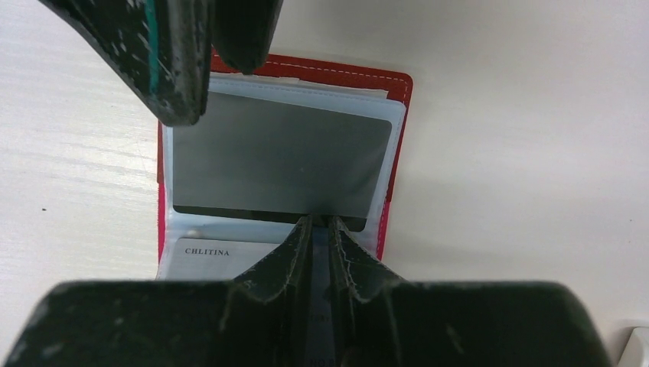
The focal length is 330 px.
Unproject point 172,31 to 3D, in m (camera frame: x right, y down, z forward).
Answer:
(-0.028, -0.028, 0.061)

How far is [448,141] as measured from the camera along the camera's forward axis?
0.155 m

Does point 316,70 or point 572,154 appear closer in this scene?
point 316,70

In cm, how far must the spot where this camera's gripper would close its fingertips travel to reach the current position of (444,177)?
6.4

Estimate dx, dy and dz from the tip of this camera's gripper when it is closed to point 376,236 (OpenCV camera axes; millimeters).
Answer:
(27, 8, 8)

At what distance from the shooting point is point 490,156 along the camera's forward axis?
6.27 inches

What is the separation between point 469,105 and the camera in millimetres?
152

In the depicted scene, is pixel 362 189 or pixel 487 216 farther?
pixel 487 216

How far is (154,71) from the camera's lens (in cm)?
7.1

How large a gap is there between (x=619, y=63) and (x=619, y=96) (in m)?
0.016

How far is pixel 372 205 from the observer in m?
0.149

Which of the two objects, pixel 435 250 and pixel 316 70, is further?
pixel 435 250

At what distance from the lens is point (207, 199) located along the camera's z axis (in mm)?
141

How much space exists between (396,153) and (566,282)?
0.125 metres

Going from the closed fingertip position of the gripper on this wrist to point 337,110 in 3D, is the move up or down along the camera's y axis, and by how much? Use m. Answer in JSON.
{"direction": "up", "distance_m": 0.047}

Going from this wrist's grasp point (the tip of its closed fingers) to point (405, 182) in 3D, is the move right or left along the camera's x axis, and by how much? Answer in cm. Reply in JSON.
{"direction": "right", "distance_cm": 4.1}

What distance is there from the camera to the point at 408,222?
0.161 metres

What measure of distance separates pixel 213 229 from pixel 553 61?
0.174 meters

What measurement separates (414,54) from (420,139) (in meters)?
0.037

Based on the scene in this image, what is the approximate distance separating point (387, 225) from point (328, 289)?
45 mm

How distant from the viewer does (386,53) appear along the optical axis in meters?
0.143

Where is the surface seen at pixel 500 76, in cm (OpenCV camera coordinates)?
(8.2, -5.0, 15.1)

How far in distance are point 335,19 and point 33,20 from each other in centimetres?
11.6

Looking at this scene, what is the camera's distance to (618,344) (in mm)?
195

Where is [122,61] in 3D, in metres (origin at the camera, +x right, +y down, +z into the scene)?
(-0.044, -0.027, 0.073)
